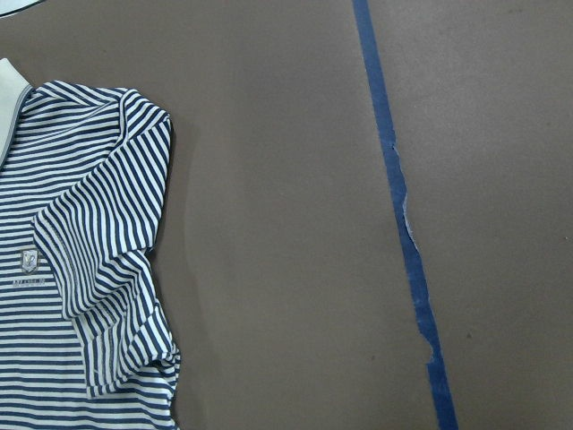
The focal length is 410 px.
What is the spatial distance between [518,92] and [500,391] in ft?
0.56

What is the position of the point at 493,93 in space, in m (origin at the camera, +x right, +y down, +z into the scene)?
(0.125, -0.073, 0.251)

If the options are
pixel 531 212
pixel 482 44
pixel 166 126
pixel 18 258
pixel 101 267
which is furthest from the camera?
pixel 18 258

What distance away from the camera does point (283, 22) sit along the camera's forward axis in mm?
306

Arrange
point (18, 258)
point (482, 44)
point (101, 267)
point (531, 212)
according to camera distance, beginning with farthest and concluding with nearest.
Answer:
point (18, 258), point (101, 267), point (482, 44), point (531, 212)

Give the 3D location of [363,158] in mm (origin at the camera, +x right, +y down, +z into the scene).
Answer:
(49, -36, 269)

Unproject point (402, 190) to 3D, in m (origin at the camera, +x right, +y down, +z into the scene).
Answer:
(0.071, -0.014, 0.257)

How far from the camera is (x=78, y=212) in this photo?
31.8 cm

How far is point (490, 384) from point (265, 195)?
0.17 metres

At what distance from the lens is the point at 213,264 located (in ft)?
0.94

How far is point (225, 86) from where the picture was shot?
312mm

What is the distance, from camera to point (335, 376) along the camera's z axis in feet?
0.82

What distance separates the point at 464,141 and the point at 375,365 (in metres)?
0.14

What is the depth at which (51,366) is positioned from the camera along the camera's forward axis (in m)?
0.31

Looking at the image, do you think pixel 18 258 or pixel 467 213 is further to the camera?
pixel 18 258

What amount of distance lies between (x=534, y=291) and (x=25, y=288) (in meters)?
0.36

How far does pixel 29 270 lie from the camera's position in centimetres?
33.5

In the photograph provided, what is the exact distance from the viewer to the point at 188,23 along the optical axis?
33.3cm

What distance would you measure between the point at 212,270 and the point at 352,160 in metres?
0.12

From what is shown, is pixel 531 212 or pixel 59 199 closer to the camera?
pixel 531 212

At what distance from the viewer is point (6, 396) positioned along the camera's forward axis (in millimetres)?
318

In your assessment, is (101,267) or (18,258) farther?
(18,258)

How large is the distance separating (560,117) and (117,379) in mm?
318
